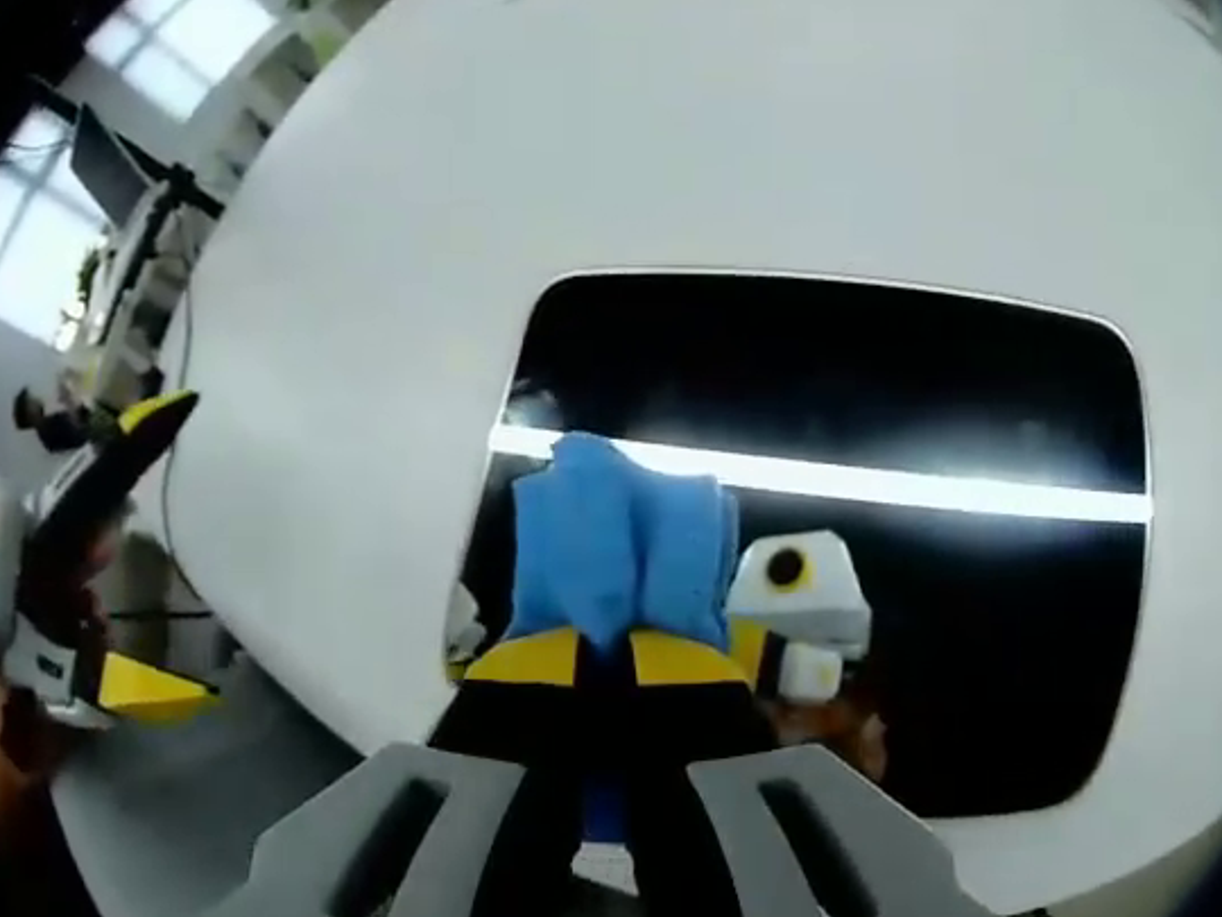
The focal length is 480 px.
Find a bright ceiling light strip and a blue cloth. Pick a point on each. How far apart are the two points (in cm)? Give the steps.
Bright ceiling light strip: at (763, 474), depth ≈ 12.4 cm
Blue cloth: at (623, 544), depth ≈ 11.0 cm
Difference in the image plane ≈ 4.3 cm
Depth difference = 12.4 - 11.0 = 1.4 cm
Total distance = √(difference in the image plane² + depth difference²) = √(4.3² + 1.4²) = 4.5 cm
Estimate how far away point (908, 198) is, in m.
0.133
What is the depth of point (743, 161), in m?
0.166
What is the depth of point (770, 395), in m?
0.130
